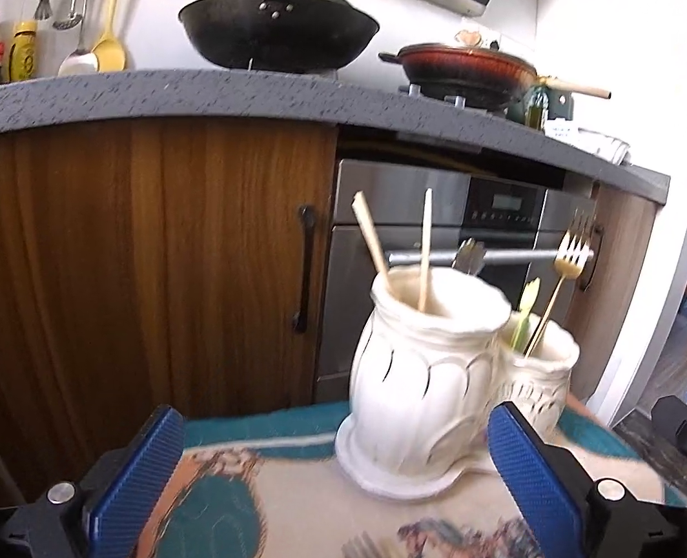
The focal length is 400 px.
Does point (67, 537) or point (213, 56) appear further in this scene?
point (213, 56)

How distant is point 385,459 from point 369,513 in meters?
0.046

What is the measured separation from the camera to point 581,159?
22.90 inches

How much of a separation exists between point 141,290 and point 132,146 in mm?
149

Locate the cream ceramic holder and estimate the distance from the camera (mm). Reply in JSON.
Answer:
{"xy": [428, 389], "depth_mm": 209}

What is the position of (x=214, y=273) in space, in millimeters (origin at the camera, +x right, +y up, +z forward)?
(-138, 7, 410)

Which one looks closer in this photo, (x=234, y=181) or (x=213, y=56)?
(x=234, y=181)

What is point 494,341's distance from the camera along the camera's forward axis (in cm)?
22.0

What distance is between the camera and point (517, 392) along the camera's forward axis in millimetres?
241

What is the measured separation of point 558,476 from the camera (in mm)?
71

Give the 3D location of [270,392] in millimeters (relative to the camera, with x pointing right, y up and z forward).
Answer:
(-95, -149, 501)

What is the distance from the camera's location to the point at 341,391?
0.556 meters

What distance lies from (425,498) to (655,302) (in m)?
1.088

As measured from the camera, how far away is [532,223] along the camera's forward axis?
61.7cm

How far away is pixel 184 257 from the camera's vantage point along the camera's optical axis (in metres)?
0.388

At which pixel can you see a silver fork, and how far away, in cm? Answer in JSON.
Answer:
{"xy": [370, 557], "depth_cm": 20.9}

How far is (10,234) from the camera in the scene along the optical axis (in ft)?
0.946

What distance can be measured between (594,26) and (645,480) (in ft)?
4.436

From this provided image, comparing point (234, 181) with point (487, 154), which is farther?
point (487, 154)
